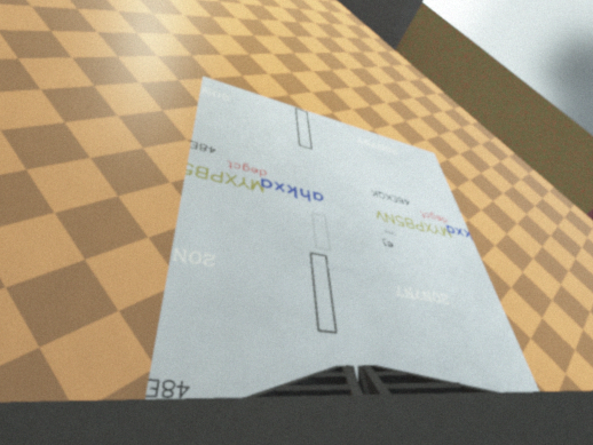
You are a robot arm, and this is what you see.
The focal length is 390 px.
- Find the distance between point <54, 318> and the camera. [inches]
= 5.7
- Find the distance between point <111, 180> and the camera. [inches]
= 7.8
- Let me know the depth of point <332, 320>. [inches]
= 7.5
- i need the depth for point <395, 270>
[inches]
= 9.1
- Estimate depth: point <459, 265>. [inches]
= 10.2
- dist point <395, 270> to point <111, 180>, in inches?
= 6.5
